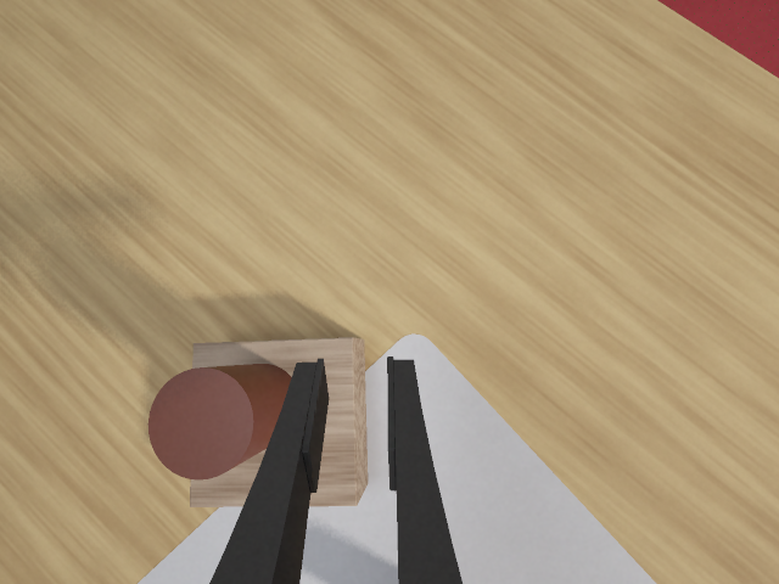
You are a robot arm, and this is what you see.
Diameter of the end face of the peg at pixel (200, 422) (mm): 35
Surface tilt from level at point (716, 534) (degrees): 0
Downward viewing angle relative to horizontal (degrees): 81
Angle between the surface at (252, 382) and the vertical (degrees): 0
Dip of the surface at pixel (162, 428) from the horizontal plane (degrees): 0
